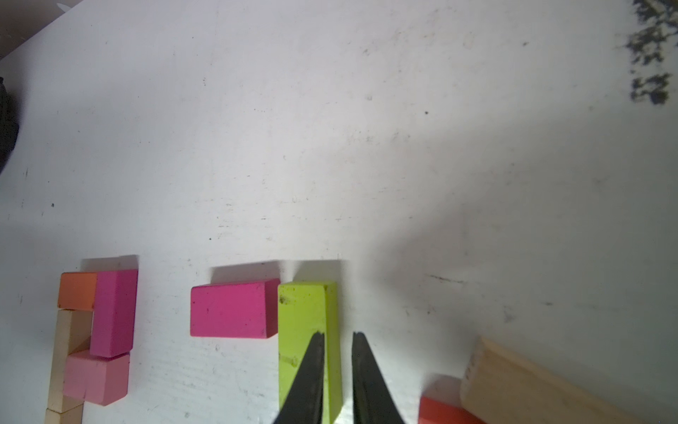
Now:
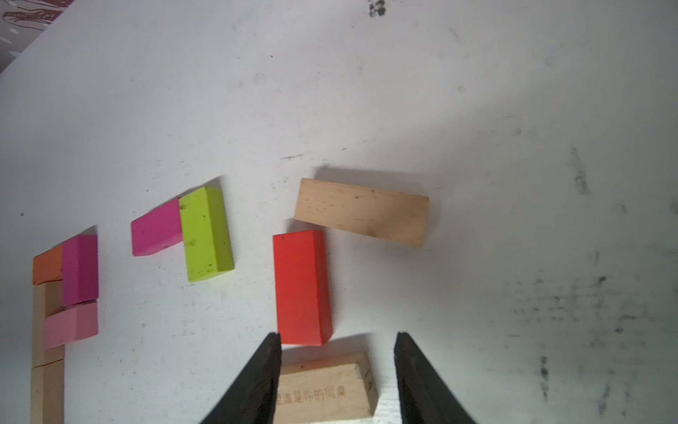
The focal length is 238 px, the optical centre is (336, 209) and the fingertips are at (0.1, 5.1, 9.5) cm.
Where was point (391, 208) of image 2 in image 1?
out of view
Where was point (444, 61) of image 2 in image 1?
out of view
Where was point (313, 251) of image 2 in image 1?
out of view
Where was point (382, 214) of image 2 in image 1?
out of view
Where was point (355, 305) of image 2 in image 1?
out of view
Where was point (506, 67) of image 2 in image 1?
out of view
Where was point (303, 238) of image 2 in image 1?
out of view
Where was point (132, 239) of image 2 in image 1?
[191, 314]
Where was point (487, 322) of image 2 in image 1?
out of view
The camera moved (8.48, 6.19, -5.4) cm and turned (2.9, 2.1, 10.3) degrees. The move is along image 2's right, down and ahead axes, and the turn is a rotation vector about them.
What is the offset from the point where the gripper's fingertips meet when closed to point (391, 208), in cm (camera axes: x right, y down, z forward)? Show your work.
Match in image 1: out of view, so can't triangulate
Depth ≈ 12.5 cm
Right of the camera = (x - centre x) * depth / focal length = (391 - 336) * 12.5 / 238 = 2.9 cm
Down from the camera = (y - centre y) * depth / focal length = (208 - 209) * 12.5 / 238 = -0.1 cm
Offset = (right, down, depth) - fingertips = (2.9, -0.1, 12.5) - (0.1, 5.1, 9.5) = (2.8, -5.2, 3.0) cm
Would closing now pinch that exact spot? no
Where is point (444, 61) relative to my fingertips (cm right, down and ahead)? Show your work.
Match in image 1: out of view, so can't triangulate
Depth ≈ 13.6 cm
Right of the camera ≈ 6.1 cm
Down from the camera ≈ -7.9 cm
Offset = (right, down, depth) - fingertips = (6.1, -7.9, 13.6) - (0.1, 5.1, 9.5) = (6.0, -13.0, 4.1) cm
Would closing now pinch that exact spot? no
